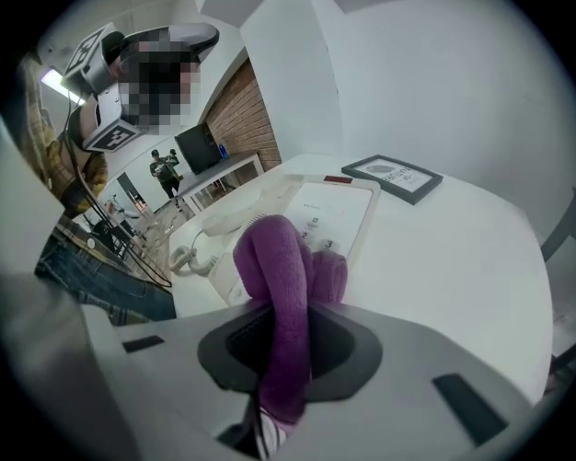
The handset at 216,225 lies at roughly 0.243 meters from the camera.
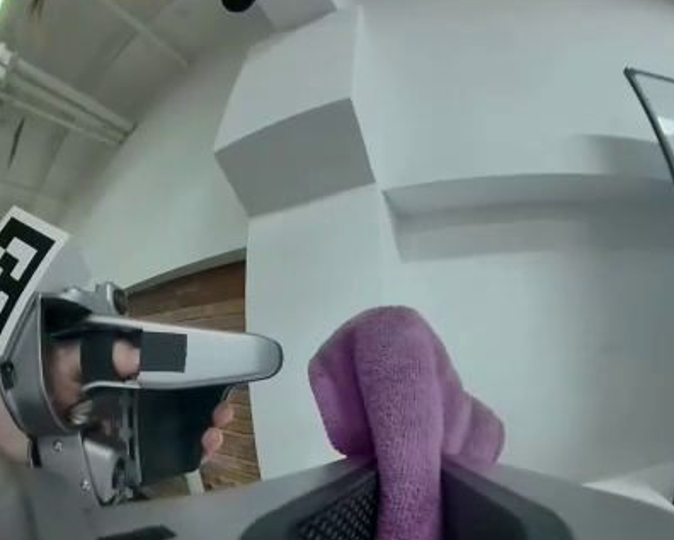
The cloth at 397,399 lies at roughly 0.081 meters from the camera.
